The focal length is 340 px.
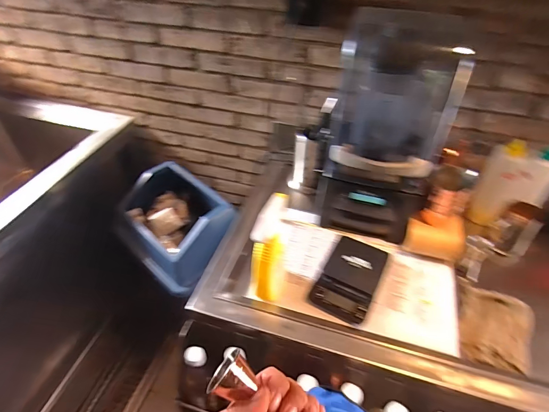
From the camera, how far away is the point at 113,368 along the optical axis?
1338 millimetres

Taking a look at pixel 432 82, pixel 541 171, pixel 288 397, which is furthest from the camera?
pixel 541 171

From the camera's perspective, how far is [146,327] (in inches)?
55.79

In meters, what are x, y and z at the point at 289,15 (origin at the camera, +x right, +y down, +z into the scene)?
(0.037, -0.468, 0.841)

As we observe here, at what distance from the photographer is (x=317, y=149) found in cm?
88.9

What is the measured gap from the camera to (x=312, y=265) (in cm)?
77.0

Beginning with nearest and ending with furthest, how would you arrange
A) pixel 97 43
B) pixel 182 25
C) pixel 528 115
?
pixel 528 115 < pixel 182 25 < pixel 97 43

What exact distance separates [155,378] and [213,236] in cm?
75.4

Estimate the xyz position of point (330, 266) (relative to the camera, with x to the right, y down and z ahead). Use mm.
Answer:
(121, 131, 747)

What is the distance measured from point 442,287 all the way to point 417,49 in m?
0.47

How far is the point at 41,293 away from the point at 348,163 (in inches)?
39.94

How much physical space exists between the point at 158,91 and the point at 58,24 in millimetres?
344

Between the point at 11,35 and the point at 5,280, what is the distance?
82.0 cm

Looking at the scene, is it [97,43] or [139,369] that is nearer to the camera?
[97,43]

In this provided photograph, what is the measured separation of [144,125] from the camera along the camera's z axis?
1239 millimetres

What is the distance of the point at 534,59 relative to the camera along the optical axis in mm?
766

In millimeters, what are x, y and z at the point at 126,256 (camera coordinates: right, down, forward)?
(-588, 200, 1367)

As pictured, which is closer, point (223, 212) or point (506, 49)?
point (506, 49)

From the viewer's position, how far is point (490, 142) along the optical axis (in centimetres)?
89.7

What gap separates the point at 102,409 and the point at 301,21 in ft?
4.86

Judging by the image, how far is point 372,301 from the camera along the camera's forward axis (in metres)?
0.70

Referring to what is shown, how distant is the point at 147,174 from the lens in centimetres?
113.2

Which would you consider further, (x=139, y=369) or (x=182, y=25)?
(x=139, y=369)
